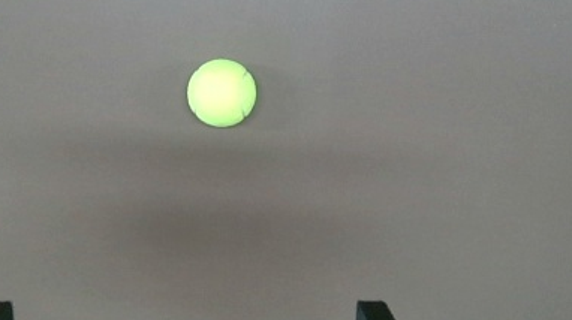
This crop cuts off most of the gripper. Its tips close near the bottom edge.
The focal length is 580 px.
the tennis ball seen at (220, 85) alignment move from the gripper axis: right by 7 mm and up by 34 mm
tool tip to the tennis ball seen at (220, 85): 385 mm
